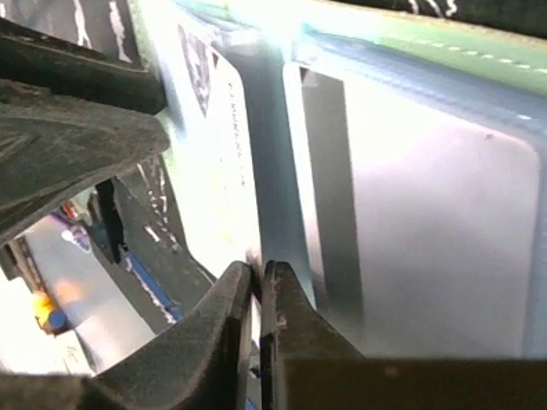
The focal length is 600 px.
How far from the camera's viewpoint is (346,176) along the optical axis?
0.363 feet

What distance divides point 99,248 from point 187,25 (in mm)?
278

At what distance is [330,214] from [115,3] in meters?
0.11

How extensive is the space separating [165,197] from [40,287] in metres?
0.62

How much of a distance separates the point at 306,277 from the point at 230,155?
3.4cm

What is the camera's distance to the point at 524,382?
0.03 metres

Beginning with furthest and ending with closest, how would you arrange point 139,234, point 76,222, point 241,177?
1. point 76,222
2. point 139,234
3. point 241,177

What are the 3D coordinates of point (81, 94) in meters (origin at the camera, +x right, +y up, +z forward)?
(-0.054, 0.031, 0.171)

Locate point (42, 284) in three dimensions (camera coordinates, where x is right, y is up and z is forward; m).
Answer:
(-0.303, -0.104, 0.792)

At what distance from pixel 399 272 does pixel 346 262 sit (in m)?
0.02

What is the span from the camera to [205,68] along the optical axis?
13.8cm

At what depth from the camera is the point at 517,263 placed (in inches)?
3.34

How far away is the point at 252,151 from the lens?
13.1 cm

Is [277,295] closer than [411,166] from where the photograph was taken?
No

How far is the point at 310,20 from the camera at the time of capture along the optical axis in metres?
0.11

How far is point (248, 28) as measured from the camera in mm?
126

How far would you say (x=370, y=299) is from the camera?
122 mm

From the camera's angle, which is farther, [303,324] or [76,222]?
[76,222]

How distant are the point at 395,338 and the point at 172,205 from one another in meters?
0.14

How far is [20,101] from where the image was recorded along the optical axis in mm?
143

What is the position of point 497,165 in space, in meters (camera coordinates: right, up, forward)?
(0.030, 0.005, 0.080)

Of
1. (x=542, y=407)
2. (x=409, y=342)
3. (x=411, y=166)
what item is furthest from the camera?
(x=409, y=342)
